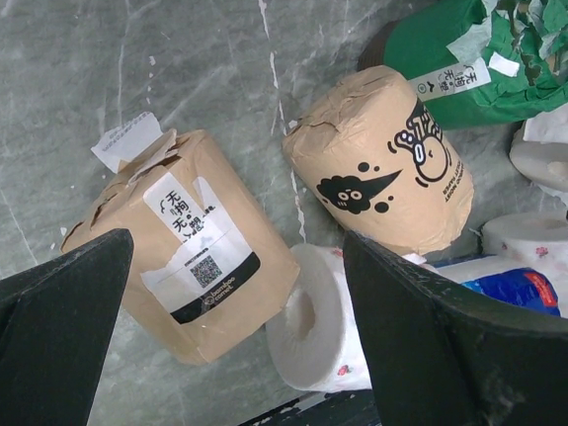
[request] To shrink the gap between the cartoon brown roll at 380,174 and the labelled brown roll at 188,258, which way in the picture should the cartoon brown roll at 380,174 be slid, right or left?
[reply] left
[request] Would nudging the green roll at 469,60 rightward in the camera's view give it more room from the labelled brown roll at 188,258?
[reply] yes
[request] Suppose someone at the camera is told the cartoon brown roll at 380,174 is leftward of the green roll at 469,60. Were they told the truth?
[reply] yes
